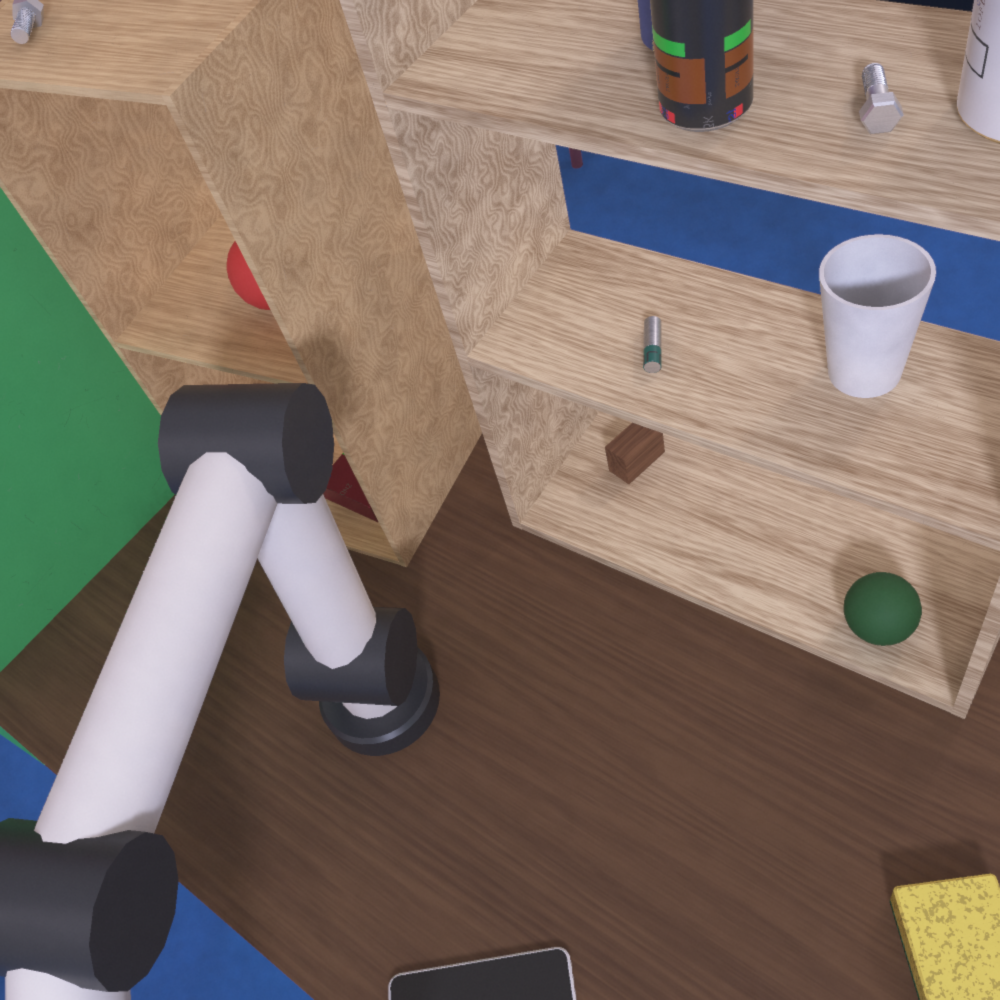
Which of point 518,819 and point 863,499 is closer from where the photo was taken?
point 863,499

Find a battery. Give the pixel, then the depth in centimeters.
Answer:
[652,344], 81.3 centimeters

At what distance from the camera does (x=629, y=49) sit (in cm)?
64.4

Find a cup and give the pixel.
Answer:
(866, 331)

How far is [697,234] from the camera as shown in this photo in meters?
2.331

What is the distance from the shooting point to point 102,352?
104.4cm

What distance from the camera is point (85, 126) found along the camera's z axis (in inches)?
33.79

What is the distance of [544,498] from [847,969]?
0.513 m

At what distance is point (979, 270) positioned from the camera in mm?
2099

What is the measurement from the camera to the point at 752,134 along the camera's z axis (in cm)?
57.0

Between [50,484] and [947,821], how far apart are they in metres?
0.894

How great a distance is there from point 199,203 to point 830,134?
2.133ft

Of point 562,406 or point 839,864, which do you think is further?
point 562,406

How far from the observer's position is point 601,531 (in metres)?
1.036

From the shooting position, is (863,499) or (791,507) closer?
(863,499)

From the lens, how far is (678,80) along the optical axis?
0.556 metres

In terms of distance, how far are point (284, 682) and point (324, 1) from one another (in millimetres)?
613

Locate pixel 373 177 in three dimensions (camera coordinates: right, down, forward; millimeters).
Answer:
(-105, -268, 855)

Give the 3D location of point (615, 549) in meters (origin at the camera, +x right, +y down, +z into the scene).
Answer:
(0.115, 0.049, 1.020)
